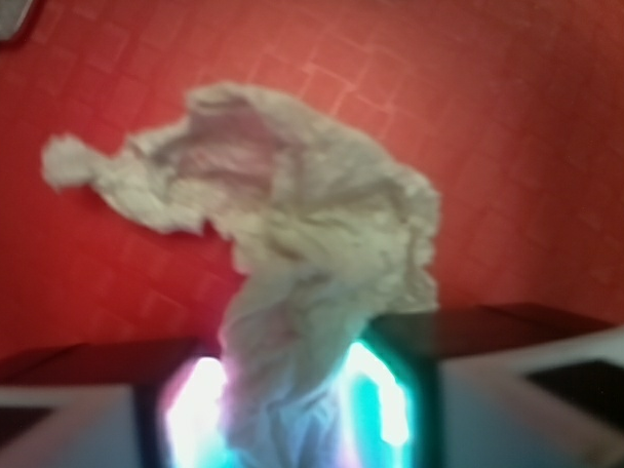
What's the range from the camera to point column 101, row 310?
Approx. 7.0 cm.
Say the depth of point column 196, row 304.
Approx. 6.9 cm.
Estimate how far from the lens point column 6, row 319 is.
Approx. 6.8 cm.
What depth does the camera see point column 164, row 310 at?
Approx. 7.0 cm.
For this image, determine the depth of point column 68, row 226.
Approx. 6.8 cm.
